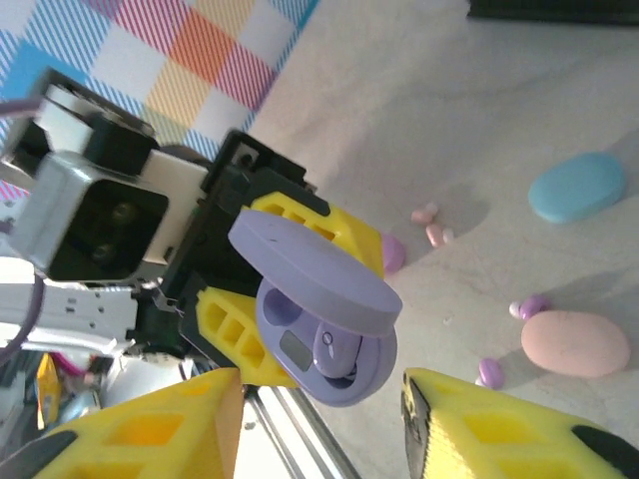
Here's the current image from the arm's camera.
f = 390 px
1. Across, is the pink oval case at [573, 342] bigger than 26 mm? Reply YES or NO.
YES.
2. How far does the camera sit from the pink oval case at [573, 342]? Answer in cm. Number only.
25
